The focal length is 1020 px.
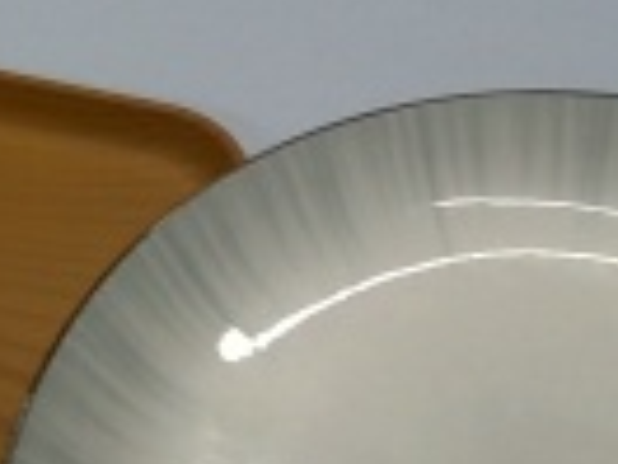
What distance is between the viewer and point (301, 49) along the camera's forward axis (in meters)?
0.288

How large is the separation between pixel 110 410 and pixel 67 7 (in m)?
0.175

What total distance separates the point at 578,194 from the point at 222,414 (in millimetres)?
86

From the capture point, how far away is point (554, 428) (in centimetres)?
19.3

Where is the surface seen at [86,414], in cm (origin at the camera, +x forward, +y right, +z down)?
(17.4, -3.9, 3.2)

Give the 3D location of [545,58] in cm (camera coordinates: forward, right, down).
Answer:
(27.6, 6.3, -4.6)

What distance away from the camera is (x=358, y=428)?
0.195 metres

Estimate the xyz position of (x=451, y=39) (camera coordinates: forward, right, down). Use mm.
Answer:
(285, 39, -53)

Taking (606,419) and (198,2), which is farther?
(198,2)

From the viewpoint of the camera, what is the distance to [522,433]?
0.193 metres

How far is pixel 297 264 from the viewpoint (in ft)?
0.676

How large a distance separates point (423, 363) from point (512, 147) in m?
0.049

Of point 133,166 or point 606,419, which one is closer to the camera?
point 606,419

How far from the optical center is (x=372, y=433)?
0.636ft

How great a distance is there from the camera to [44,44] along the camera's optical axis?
0.301 meters

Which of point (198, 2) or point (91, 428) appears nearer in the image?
point (91, 428)

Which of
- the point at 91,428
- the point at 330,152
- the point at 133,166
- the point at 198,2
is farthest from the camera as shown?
the point at 198,2

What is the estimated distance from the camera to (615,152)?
0.211 m

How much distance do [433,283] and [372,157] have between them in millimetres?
29

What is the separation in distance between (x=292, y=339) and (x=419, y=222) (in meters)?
0.036

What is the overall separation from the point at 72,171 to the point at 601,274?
12.9cm

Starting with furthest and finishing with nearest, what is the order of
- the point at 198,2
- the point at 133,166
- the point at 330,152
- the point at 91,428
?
1. the point at 198,2
2. the point at 133,166
3. the point at 330,152
4. the point at 91,428

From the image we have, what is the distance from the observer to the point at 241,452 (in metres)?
0.190
